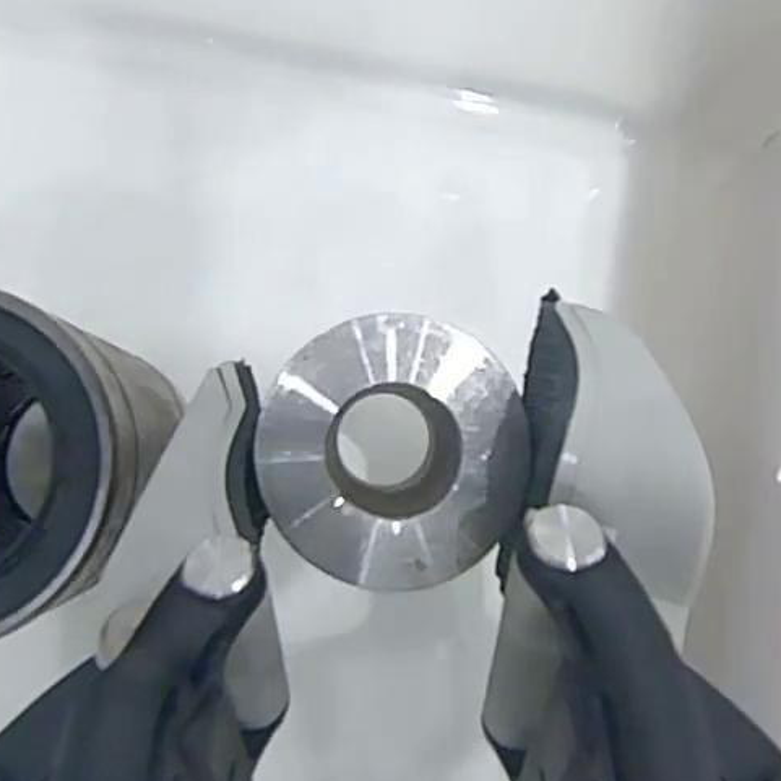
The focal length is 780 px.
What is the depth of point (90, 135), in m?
0.183
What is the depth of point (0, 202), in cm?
17.9
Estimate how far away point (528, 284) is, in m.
0.190
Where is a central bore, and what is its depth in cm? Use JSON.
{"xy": [392, 444], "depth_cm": 11.2}
